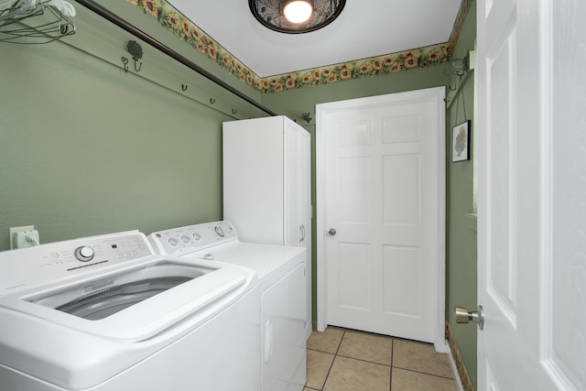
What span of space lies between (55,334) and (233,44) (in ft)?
7.05

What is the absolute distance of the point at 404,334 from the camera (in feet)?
7.67

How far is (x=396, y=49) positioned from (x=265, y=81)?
1.27m

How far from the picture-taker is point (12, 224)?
986 millimetres

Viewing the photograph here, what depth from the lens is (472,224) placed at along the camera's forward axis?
1.41 meters

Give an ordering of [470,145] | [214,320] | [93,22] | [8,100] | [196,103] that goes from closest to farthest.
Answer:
[214,320] → [8,100] → [93,22] → [470,145] → [196,103]

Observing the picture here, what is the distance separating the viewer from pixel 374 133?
7.79 feet

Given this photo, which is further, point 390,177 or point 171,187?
point 390,177

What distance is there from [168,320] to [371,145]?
7.06 ft

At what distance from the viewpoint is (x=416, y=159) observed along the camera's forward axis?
7.40 ft

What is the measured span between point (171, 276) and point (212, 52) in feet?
5.74

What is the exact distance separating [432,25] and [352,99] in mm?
776

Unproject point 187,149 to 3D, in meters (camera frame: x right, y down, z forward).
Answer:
(-0.74, -0.32, 1.81)

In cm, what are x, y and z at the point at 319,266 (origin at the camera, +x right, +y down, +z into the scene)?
(25, 69, 252)

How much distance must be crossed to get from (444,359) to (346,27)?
8.73ft

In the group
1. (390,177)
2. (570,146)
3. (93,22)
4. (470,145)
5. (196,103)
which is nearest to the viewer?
(570,146)

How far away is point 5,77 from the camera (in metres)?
0.97

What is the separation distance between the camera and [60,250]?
3.22ft

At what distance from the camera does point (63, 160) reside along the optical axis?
1133 millimetres

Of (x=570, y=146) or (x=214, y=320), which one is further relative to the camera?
(x=214, y=320)

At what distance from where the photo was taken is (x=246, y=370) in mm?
1004

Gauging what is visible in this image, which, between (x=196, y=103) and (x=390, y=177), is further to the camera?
(x=390, y=177)

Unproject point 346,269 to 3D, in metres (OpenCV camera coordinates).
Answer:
(0.52, 0.71, 2.50)
